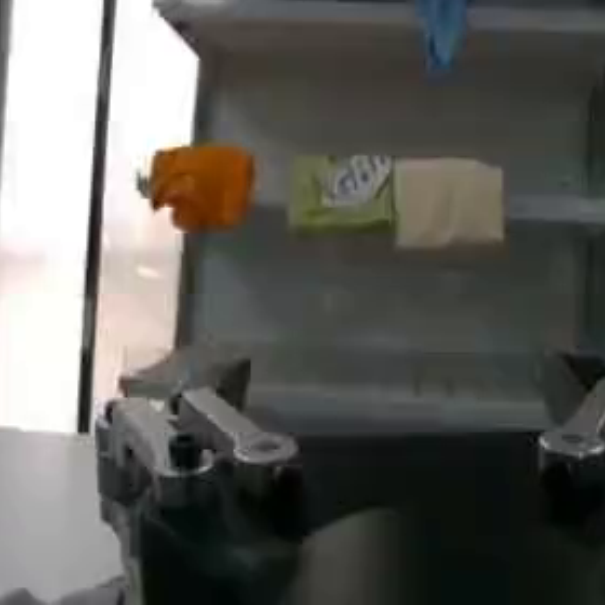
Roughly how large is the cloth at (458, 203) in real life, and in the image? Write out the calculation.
True size: about 18.5 cm
Endpoints: (396, 203), (502, 203)
Apparent size = 502 - 396 = 106 px
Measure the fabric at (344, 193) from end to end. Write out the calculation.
True size: about 17.7 cm
Endpoints: (290, 193), (390, 193)
Apparent size = 390 - 290 = 100 px
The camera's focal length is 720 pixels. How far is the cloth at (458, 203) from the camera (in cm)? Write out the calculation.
Depth = focal length * true size / apparent size = 720 * 18.5 / 106 = 125.7 cm
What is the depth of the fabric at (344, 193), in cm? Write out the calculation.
Depth = focal length * true size / apparent size = 720 * 17.7 / 100 = 127.4 cm
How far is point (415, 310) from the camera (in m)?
1.630
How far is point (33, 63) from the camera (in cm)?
196.4
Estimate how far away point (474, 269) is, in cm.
161.9
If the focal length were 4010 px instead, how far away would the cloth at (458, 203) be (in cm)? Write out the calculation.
Depth = focal length * true size / apparent size = 4010 * 18.5 / 106 = 699.9 cm
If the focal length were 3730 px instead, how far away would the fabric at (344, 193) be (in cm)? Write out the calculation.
Depth = focal length * true size / apparent size = 3730 * 17.7 / 100 = 660.2 cm
